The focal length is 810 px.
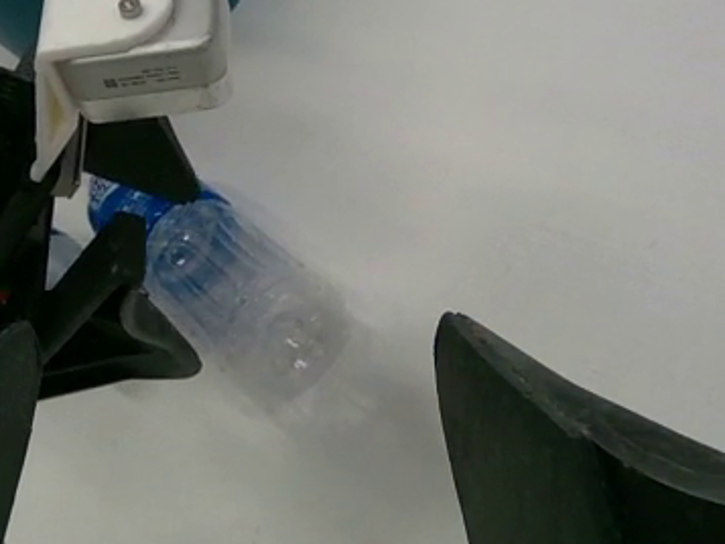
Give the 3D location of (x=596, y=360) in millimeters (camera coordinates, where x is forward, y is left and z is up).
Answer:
(348, -95, -36)

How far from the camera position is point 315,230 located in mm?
433

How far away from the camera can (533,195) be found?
39.6 centimetres

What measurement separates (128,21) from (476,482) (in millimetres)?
128

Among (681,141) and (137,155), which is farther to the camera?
(681,141)

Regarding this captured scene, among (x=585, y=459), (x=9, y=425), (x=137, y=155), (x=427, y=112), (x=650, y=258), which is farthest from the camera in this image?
(x=427, y=112)

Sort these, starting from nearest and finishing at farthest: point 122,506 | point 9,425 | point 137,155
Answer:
point 9,425 < point 137,155 < point 122,506

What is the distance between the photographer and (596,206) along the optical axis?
382 millimetres

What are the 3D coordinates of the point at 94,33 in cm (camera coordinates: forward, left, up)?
(17.9, 6.3, 5.6)

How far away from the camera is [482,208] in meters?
0.40

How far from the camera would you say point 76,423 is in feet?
1.40

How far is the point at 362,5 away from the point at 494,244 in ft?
0.68

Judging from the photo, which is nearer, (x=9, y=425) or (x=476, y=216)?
(x=9, y=425)

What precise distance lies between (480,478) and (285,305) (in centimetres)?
29.8

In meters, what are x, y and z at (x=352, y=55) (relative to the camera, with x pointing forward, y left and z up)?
(0.489, 0.007, 0.132)

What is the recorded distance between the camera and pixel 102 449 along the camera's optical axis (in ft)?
1.36

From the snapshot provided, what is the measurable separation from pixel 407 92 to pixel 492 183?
8.6cm

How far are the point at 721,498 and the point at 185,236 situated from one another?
0.35 metres

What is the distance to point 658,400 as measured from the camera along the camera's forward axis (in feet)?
1.09

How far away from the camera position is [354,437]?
1.206 ft

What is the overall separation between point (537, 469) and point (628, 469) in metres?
0.02

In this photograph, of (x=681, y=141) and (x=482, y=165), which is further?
(x=482, y=165)

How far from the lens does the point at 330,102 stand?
1.562 ft
